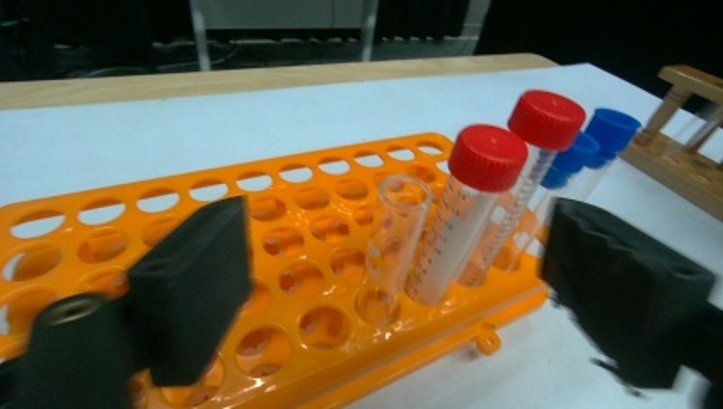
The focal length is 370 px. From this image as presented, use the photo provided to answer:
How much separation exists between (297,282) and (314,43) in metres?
2.229

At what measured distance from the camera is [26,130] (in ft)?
0.884

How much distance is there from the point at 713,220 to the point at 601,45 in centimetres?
94.3

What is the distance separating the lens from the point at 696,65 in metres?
0.847

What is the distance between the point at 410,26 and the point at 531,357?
245.0cm

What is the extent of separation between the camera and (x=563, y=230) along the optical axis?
8.1cm

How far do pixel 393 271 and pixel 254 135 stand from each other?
22.4 cm

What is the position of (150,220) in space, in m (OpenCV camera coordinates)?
(-0.092, 0.007, 0.161)

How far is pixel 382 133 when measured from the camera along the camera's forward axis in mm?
335

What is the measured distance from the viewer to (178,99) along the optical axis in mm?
331

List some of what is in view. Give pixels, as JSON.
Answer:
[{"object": "uncapped clear tube", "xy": [396, 247]}]

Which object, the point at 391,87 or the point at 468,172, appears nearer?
the point at 468,172

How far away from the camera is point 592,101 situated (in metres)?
0.462

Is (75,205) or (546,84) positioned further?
(546,84)

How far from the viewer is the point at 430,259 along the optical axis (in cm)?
13.3

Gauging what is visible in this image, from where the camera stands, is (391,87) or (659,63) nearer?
(391,87)

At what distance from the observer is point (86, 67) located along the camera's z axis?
1573 millimetres

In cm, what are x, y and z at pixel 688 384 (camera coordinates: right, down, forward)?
(16.9, 9.3, 19.1)
